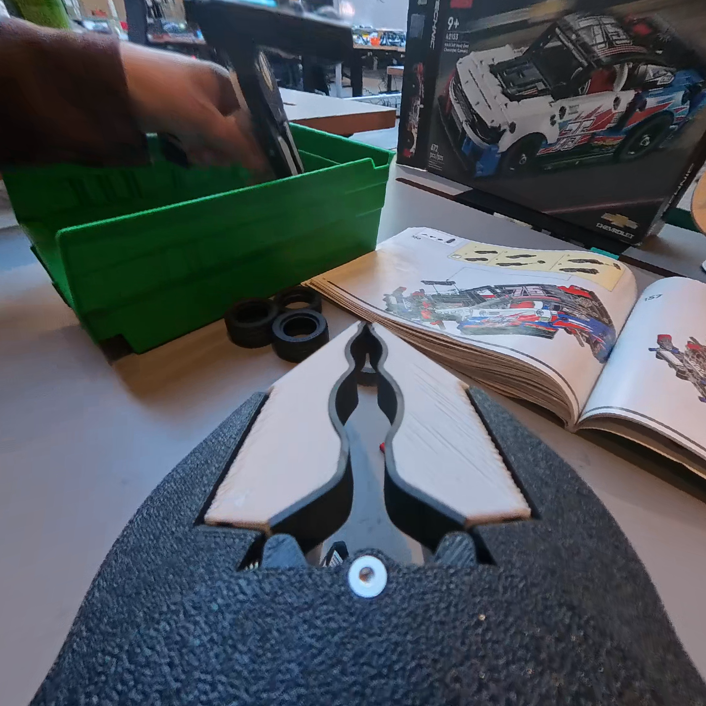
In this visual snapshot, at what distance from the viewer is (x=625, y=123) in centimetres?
37.9

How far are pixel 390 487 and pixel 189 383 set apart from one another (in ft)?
0.716

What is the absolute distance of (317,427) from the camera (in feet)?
0.276

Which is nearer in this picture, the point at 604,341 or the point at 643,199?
the point at 604,341

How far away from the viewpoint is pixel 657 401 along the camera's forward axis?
0.188 m

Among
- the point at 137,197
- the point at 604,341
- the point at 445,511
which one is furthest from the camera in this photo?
the point at 137,197

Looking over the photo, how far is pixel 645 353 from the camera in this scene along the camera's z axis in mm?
220

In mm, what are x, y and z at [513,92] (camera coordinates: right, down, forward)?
(223, -358, 466)

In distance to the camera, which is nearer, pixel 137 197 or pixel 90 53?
pixel 90 53

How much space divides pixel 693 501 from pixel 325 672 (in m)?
0.243

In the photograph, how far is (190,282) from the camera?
0.869ft

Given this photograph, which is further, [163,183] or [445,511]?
[163,183]

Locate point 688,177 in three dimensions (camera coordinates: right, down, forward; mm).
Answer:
(380, -196, 367)

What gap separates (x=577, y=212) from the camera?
0.452 m

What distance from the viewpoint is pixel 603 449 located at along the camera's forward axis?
0.672 feet

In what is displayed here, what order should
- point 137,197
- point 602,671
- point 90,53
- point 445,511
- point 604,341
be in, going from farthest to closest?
point 137,197 > point 90,53 > point 604,341 > point 445,511 > point 602,671

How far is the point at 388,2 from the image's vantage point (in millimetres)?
2563

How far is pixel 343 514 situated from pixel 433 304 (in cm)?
24.2

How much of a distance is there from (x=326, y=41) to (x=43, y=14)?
1.302 feet

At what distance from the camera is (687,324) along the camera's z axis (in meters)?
0.235

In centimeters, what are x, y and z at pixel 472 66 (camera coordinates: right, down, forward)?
(17.7, -41.6, 49.5)

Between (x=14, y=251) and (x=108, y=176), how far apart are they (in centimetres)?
14.9

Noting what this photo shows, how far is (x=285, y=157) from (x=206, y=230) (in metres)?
0.133
